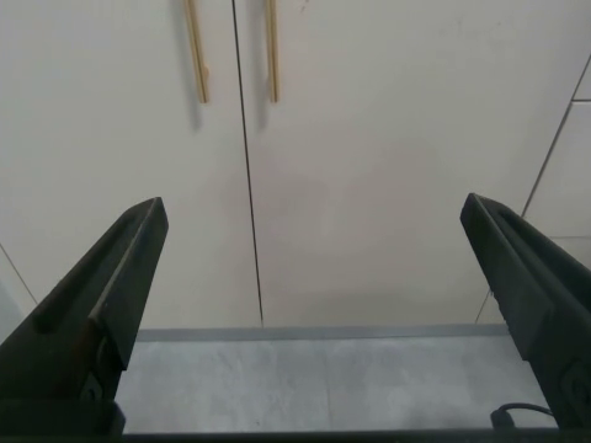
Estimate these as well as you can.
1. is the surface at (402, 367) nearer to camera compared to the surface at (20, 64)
No
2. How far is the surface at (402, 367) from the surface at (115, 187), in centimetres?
Around 60.1 cm
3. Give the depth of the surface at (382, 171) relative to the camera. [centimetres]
Around 53.9 cm
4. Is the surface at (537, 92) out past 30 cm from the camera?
Yes
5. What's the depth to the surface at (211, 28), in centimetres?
Around 41.8 cm
